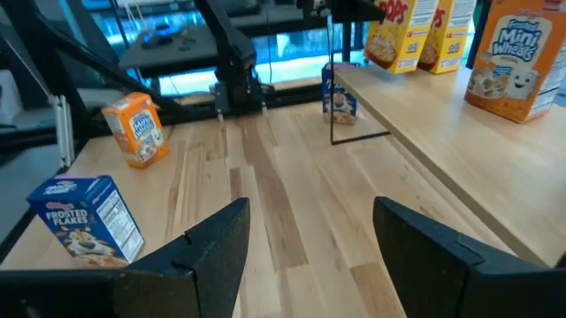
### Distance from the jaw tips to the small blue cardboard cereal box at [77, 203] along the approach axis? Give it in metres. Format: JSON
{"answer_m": 0.171}

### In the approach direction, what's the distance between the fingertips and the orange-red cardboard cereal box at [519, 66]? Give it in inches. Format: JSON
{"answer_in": 8.2}

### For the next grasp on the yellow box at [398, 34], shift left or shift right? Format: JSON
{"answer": "right"}

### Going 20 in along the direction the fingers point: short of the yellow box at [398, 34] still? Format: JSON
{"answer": false}

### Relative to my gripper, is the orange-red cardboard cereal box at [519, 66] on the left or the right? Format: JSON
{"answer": "right"}

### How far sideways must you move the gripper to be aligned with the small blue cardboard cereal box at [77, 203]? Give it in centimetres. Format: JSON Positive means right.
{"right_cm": -23.6}

